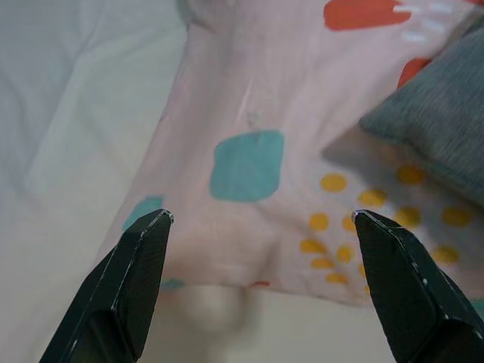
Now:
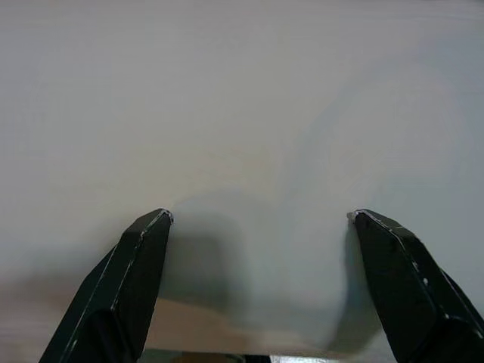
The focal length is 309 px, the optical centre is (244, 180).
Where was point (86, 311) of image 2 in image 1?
on the gripper
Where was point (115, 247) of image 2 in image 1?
on the gripper
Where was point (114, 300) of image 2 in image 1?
on the gripper
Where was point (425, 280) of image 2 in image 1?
on the gripper
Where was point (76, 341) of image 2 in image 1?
on the gripper
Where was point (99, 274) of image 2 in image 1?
on the gripper
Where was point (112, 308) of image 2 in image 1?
on the gripper
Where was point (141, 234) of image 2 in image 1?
on the gripper
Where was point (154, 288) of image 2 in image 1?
on the gripper
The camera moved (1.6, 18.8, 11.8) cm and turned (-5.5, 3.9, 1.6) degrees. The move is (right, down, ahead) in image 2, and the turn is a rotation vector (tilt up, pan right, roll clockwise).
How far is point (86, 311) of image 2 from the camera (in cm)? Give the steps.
Match in image 1: it moves with the camera, so can't triangulate
Depth by eye ~ 6.5 cm
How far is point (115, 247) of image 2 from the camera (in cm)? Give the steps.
Match in image 1: it moves with the camera, so can't triangulate
Depth by eye ~ 7.9 cm
